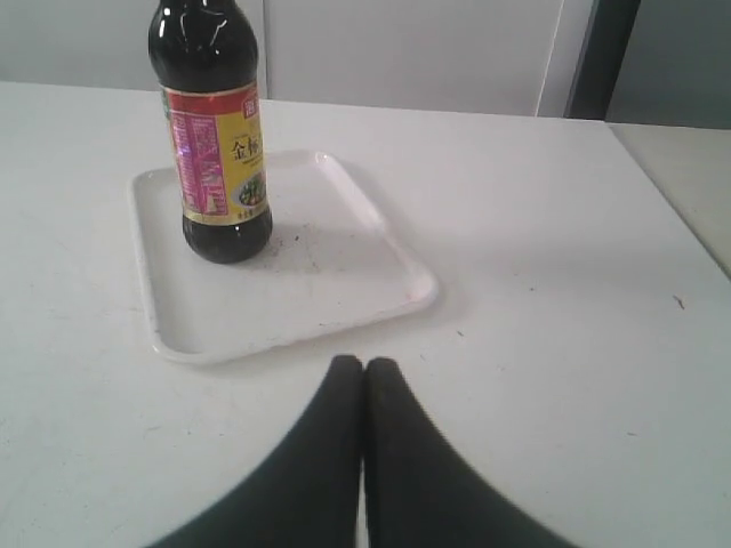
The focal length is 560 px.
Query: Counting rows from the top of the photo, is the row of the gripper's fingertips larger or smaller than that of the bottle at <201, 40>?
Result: The row number is larger for the gripper's fingertips.
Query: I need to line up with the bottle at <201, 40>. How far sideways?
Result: Should be 8.9 centimeters to the left.
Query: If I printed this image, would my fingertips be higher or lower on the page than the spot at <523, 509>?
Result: The fingertips are higher in the image.
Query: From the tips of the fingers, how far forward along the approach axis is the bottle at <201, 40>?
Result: I'd say 24.3 centimeters.
